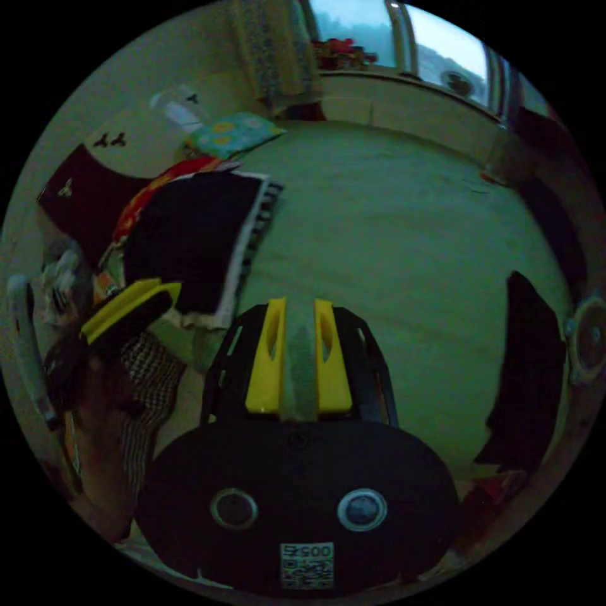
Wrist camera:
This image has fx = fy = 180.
Prompt: Is the spot at pixel 281,175 at a shallower depth than the spot at pixel 218,299?
A: Yes B: No
Response: B

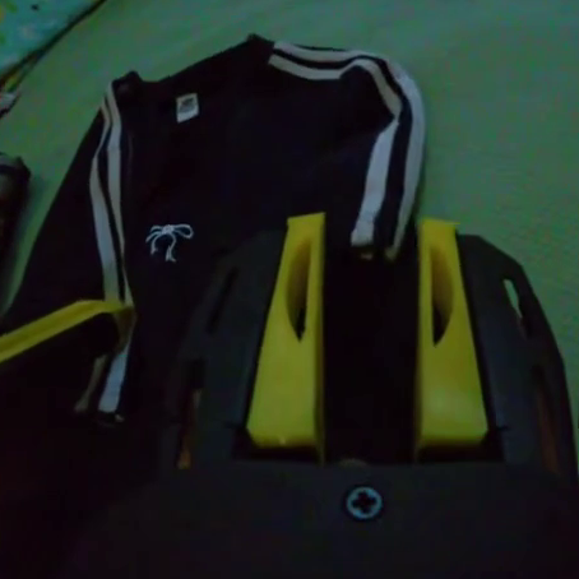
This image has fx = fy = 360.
Prompt: Is the spot at pixel 515,56 at a shallower depth than the spot at pixel 524,117?
A: Yes B: No
Response: B

